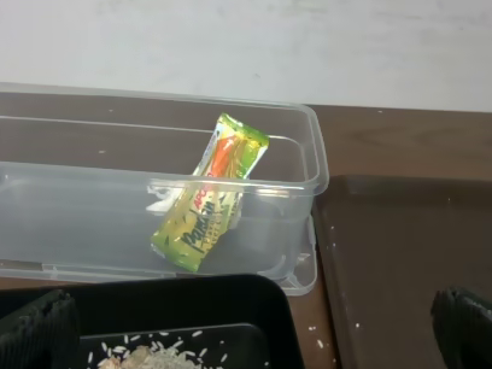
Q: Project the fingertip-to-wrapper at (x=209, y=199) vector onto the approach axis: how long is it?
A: About 15.8 cm.
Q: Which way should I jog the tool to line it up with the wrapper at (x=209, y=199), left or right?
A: Hmm, left.
